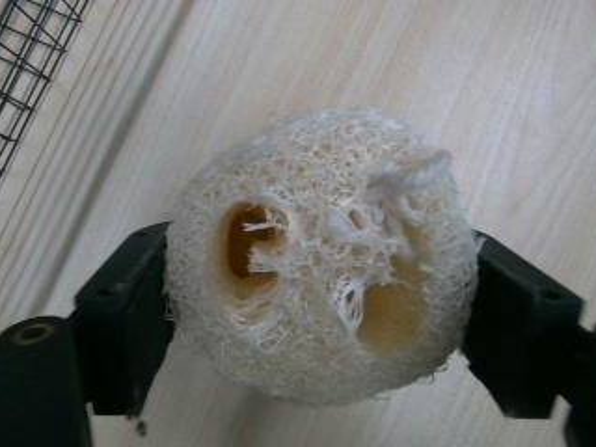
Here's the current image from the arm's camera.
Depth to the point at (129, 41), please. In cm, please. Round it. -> 15
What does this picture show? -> A pale, fibrous loofah with holes in it sits between two black gripper fingers above a light wood-grain surface, with black wire mesh in the top left corner.
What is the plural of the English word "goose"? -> Geese
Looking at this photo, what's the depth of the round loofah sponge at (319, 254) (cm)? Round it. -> 7
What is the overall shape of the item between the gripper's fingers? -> Roughly round
